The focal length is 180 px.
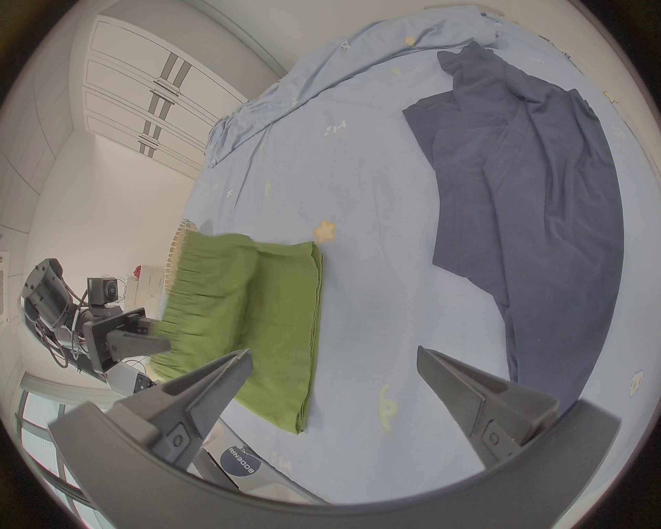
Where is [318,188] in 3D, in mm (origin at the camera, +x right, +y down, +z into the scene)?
(-19, -130, 291)

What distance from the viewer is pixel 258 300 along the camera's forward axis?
293mm

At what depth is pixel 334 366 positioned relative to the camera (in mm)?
201

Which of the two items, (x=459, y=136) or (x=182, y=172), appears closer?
(x=459, y=136)

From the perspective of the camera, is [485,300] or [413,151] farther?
[413,151]

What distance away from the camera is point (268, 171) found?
1.337 ft

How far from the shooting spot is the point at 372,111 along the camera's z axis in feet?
0.889

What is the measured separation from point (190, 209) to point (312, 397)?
1140mm

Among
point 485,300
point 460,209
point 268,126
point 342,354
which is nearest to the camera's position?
point 485,300

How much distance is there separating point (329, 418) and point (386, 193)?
304 millimetres

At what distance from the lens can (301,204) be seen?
0.994ft

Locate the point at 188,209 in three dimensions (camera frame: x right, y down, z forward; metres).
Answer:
(-0.877, -0.339, 0.899)

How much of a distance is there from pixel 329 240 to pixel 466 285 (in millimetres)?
178

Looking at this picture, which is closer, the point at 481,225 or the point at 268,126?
the point at 481,225

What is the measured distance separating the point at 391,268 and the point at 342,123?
1.033 ft

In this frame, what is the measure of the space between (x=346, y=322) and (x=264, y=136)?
62.4 cm

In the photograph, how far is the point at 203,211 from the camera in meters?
0.648

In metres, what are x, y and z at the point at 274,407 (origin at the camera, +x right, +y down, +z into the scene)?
(-0.081, 0.213, 0.215)

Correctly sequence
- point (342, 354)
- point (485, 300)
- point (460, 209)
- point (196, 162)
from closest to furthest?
point (485, 300)
point (460, 209)
point (342, 354)
point (196, 162)

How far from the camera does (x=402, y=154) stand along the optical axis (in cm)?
21.9

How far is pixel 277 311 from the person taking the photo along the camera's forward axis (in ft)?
0.881

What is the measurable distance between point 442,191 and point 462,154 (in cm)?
6.0

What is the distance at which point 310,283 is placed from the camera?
24.8 centimetres
